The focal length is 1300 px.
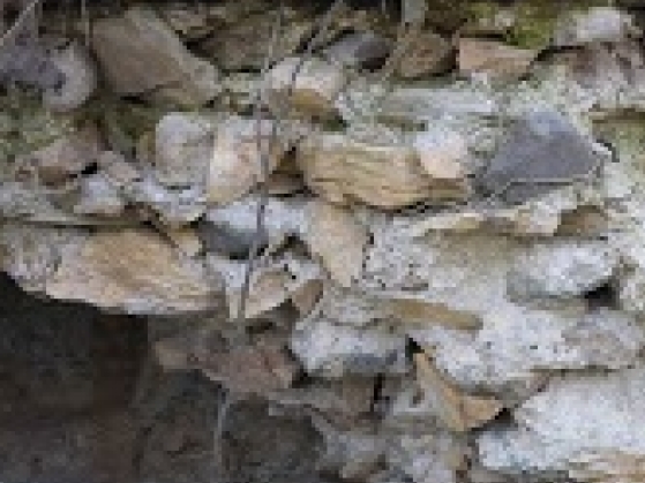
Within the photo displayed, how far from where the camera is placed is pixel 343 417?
3214 millimetres

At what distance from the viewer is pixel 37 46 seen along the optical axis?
9.63ft

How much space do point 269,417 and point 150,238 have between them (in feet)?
2.74

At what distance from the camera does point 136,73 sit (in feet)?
9.66

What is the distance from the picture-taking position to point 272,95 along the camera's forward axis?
284cm

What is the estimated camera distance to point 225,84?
292 cm

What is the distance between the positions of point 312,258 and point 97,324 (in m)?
1.23

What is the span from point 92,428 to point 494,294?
1698 millimetres

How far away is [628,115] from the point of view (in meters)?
2.72

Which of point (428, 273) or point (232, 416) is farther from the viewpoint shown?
point (232, 416)

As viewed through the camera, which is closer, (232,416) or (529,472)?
(529,472)

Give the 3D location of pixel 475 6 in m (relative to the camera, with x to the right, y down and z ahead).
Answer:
(0.32, -0.49, 2.70)

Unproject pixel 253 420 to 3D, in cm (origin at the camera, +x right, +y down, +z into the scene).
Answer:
(-20, 51, 369)

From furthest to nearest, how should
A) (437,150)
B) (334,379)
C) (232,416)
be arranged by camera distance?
(232,416)
(334,379)
(437,150)

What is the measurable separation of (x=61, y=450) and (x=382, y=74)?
1.78m

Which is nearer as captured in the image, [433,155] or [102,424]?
[433,155]

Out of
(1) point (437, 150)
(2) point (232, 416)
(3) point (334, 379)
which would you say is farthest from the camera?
(2) point (232, 416)

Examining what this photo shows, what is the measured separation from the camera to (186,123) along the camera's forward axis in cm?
293

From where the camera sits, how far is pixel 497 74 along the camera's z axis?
2.69 meters

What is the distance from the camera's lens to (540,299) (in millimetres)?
2655

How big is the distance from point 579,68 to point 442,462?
981mm

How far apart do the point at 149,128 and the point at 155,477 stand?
4.25ft

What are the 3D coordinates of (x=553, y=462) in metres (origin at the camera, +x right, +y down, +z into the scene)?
(0.48, 0.46, 2.70)
